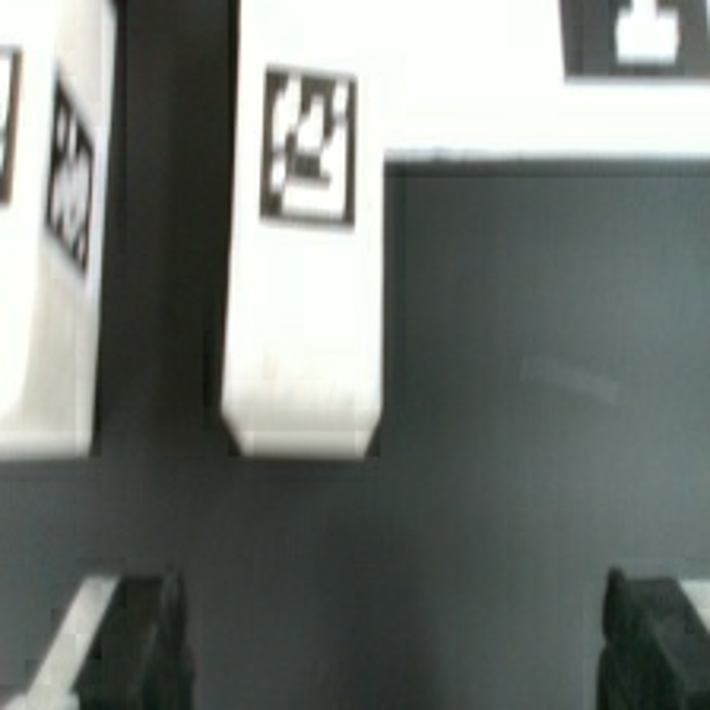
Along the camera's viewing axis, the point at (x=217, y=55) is 14 cm out.
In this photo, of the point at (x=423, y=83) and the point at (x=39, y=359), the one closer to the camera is the point at (x=39, y=359).
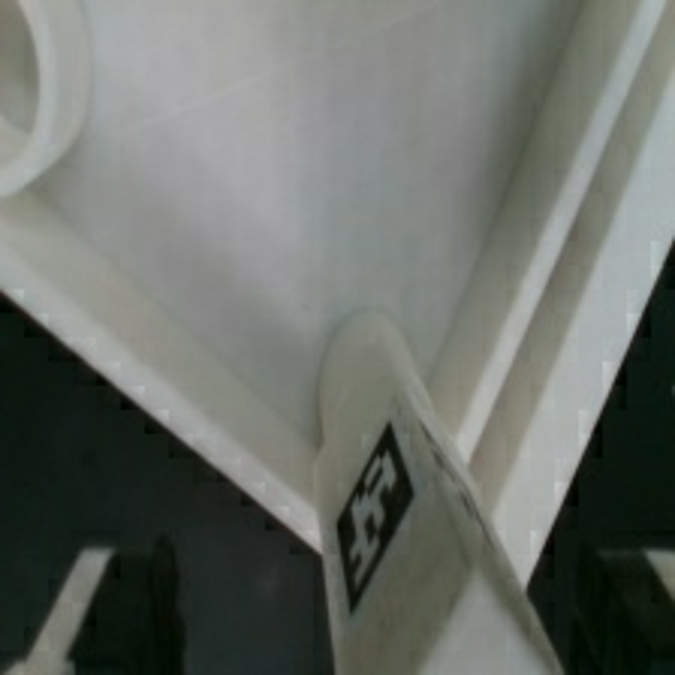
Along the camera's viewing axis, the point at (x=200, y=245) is 15 cm out.
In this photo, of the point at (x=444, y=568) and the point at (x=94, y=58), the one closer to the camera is the point at (x=444, y=568).
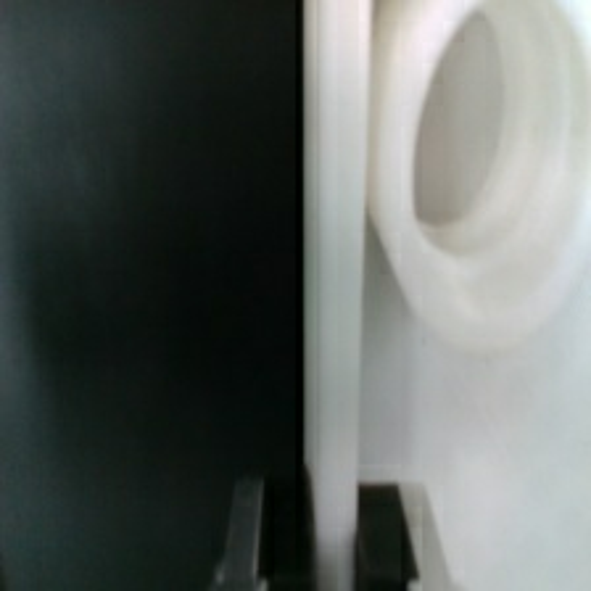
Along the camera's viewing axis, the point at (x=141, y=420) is 10 cm out.
